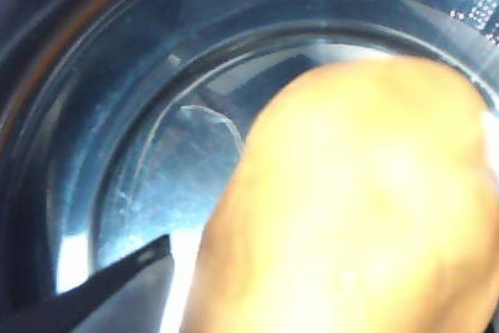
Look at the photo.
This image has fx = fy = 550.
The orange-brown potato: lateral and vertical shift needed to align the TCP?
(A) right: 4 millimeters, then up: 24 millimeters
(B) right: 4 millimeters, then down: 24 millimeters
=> (A) right: 4 millimeters, then up: 24 millimeters
